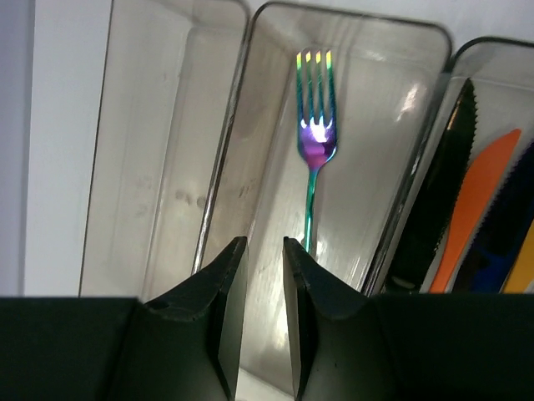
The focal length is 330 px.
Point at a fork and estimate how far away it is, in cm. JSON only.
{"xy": [315, 134], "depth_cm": 18.8}
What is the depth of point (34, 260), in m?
0.314
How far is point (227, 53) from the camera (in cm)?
20.5
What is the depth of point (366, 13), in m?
0.172
